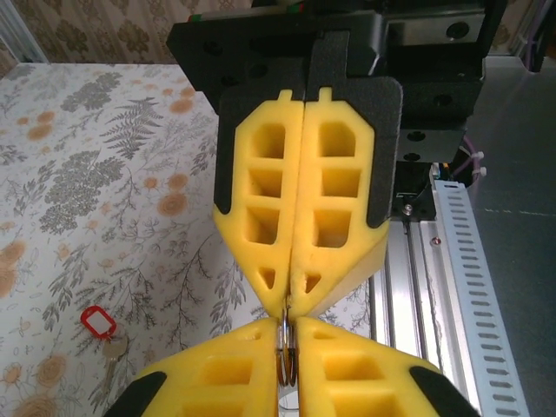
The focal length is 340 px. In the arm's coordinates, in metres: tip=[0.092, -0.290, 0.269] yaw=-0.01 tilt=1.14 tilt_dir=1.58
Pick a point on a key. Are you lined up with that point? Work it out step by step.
Key: at (115, 347)
Spot straight below the gripper: (287, 332)
Gap right in the image ~ -0.189 m
Gap up in the image ~ 0.077 m (measured in the arm's xy plane; from this camera angle, the point appears below the landing spot)
Image right, in the arm's axes = (cos(yaw), sin(yaw)) = (cos(-0.01), sin(-0.01)) = (1.000, -0.010)
Image up, in the arm's axes = (-sin(yaw), cos(yaw)) = (0.010, 1.000)
Move = gap right * image right + gap up * image up = -0.189 * (1.000, -0.010) + 0.077 * (0.010, 1.000) = (-0.188, 0.079) m
New position = tip + move = (0.092, -0.290) + (-0.188, 0.079) = (-0.096, -0.211) m
Length of the move = sqrt((-0.188)**2 + 0.079**2) = 0.204 m
Lined up (within 0.02 m)? 0.204 >= 0.02, so no
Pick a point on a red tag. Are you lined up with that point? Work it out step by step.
Red tag: at (95, 319)
Spot straight below the gripper: (287, 332)
Gap right in the image ~ -0.217 m
Gap up in the image ~ 0.106 m
Image right, in the arm's axes = (cos(yaw), sin(yaw)) = (cos(-0.01), sin(-0.01)) = (1.000, -0.010)
Image up, in the arm's axes = (-sin(yaw), cos(yaw)) = (0.010, 1.000)
Move = gap right * image right + gap up * image up = -0.217 * (1.000, -0.010) + 0.106 * (0.010, 1.000) = (-0.216, 0.108) m
New position = tip + move = (0.092, -0.290) + (-0.216, 0.108) = (-0.124, -0.182) m
Length of the move = sqrt((-0.216)**2 + 0.108**2) = 0.241 m
Lined up (within 0.02 m)? 0.241 >= 0.02, so no
